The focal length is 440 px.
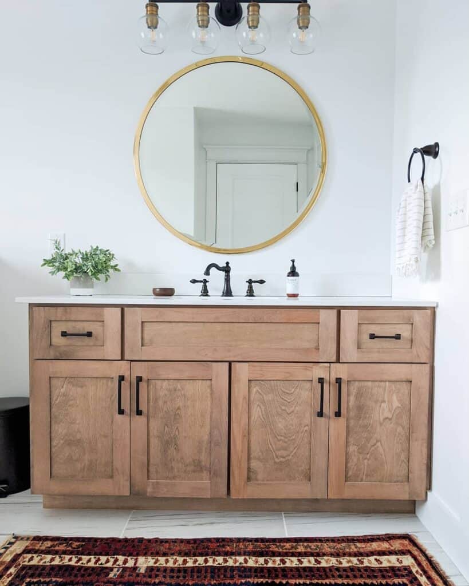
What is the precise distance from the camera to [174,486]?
1787 mm

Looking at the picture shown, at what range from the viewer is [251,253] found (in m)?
2.31

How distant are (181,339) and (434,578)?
1.20 meters

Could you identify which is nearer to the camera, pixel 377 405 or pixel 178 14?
pixel 377 405

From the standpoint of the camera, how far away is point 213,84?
7.47 feet

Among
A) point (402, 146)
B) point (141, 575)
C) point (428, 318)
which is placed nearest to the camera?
point (141, 575)

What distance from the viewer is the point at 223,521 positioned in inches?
71.5

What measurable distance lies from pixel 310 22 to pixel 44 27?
4.40ft

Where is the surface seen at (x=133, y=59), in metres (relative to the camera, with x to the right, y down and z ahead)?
(-0.52, -1.20, 2.29)

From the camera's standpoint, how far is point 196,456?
1797 mm

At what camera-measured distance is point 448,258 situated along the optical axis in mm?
1695

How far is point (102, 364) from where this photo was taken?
1.80 metres

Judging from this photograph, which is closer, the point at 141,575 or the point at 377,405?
the point at 141,575

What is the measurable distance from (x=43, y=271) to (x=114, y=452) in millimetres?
1053

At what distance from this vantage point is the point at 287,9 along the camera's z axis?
2.25 metres

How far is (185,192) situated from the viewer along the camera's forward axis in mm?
2289

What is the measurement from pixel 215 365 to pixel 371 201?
122cm

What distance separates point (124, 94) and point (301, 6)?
96 centimetres

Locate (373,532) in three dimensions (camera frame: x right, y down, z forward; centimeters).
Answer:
(54, 94, 174)

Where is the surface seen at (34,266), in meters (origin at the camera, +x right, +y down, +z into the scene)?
(-1.04, -0.14, 2.31)

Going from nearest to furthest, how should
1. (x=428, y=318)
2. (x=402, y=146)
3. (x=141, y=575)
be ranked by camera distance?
1. (x=141, y=575)
2. (x=428, y=318)
3. (x=402, y=146)

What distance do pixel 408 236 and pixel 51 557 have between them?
1.79 m

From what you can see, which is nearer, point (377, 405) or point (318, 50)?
point (377, 405)
